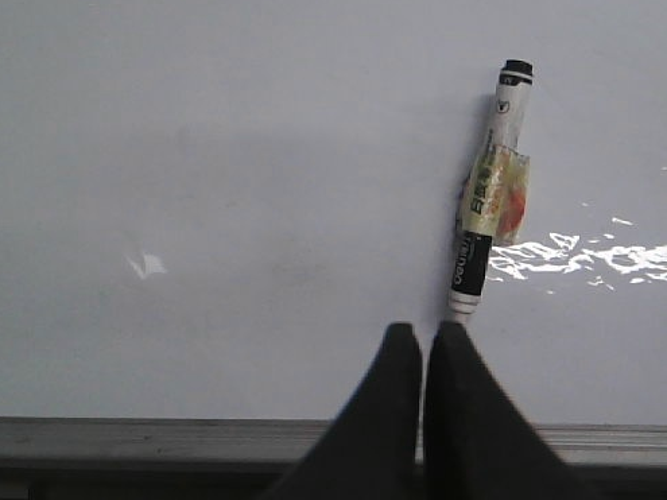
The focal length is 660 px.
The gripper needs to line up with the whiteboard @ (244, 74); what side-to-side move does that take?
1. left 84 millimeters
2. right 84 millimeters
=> 1
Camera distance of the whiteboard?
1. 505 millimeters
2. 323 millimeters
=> 2
